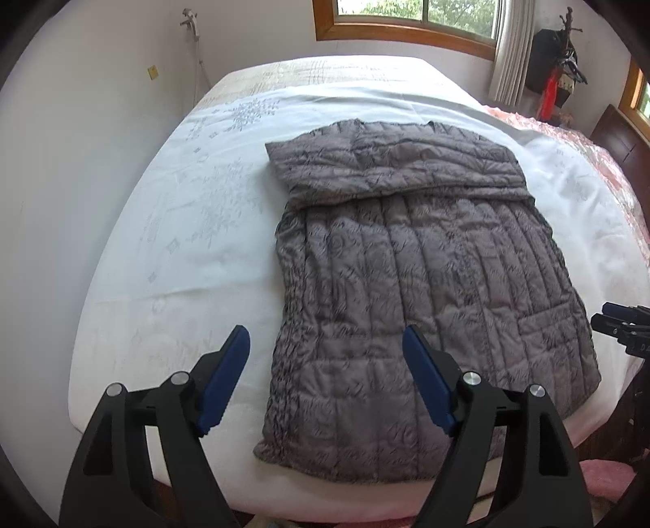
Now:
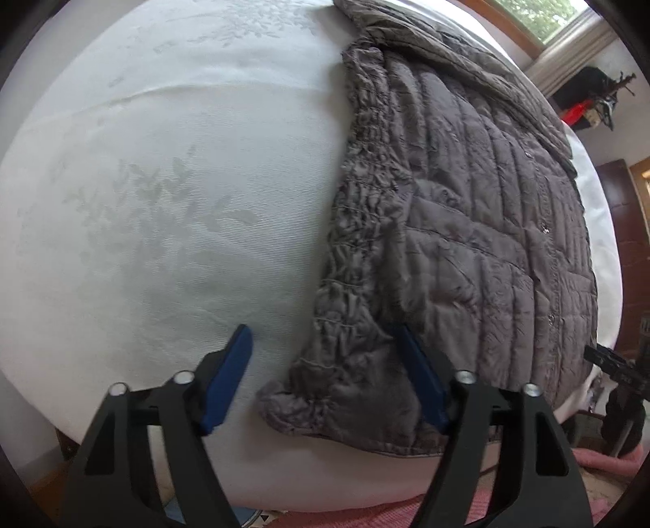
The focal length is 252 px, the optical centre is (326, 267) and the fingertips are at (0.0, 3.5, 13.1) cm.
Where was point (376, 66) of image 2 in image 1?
[296, 240]
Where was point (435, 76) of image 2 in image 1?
[343, 217]
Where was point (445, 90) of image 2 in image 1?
[352, 228]
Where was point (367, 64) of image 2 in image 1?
[290, 242]
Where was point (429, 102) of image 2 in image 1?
[333, 256]
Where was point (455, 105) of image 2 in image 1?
[358, 242]
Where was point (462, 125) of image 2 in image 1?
[363, 260]
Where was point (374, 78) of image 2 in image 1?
[293, 257]
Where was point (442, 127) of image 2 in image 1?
[341, 276]
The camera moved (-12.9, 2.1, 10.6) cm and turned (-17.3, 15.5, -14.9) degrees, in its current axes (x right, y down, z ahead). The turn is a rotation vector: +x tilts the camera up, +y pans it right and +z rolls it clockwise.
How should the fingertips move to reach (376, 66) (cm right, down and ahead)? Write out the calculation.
In image 1: (296, 240)
Lens distortion: too large to triangulate
Depth ≈ 14.1 cm
Right of the camera ≈ 3.7 cm
Down from the camera ≈ -15.0 cm
From the fingertips = (right, down, depth) − fingertips = (3.7, -15.0, 14.1) − (0.0, 3.5, 13.1) = (3.7, -18.5, 1.0) cm
Between the fingers? no
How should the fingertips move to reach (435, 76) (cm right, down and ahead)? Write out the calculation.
In image 1: (343, 217)
Lens distortion: too large to triangulate
Depth ≈ 15.6 cm
Right of the camera ≈ 9.5 cm
Down from the camera ≈ -16.7 cm
From the fingertips = (right, down, depth) − fingertips = (9.5, -16.7, 15.6) − (0.0, 3.5, 13.1) = (9.5, -20.2, 2.5) cm
Between the fingers? no
